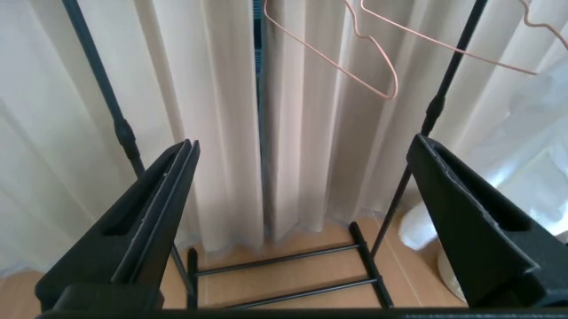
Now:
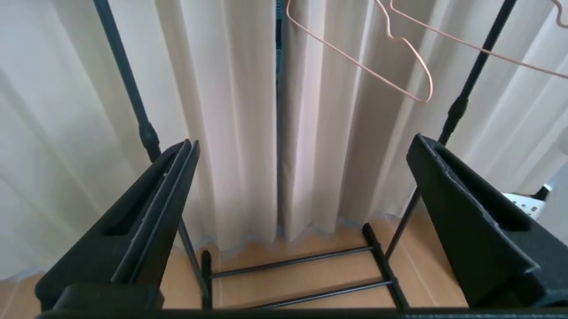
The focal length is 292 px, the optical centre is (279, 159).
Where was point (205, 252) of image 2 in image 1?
[191, 250]
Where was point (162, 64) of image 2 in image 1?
[141, 64]
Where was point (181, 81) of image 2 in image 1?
[161, 80]
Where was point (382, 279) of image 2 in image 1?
[368, 277]
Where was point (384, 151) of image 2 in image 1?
[367, 151]
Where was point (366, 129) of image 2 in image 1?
[349, 129]
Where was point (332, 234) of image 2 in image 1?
[319, 233]
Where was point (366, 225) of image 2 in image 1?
[353, 223]
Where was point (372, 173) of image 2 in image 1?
[356, 172]
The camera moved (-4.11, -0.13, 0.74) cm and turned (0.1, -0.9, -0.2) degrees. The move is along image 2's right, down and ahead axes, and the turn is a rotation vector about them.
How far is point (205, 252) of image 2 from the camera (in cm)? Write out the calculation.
Same point in image 1: (191, 250)
Lens distortion: small
With the camera's turn undone = (191, 250) rotated by (-0.1, 0.9, 0.2) degrees = (196, 250)
Shift in x = 196 − 205 = -9 px, too small to triangulate
Estimated depth ≈ 130.4 cm
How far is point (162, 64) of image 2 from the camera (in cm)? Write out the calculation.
Same point in image 1: (141, 64)
Lens distortion: small
With the camera's turn undone = (141, 64) rotated by (-0.1, 0.9, 0.2) degrees = (147, 65)
Shift in x = 147 − 162 = -15 px
Pixels from centre = 147 − 279 = -132 px
Depth = (focal length × move right − pixels from centre × move ahead) ÷ shift = (292 × (-4.11) − (-132) × 0.74) ÷ (-15) = (-1200.12 − (-97.68)) ÷ (-15) = -1102.44 ÷ (-15) = 73.5 cm
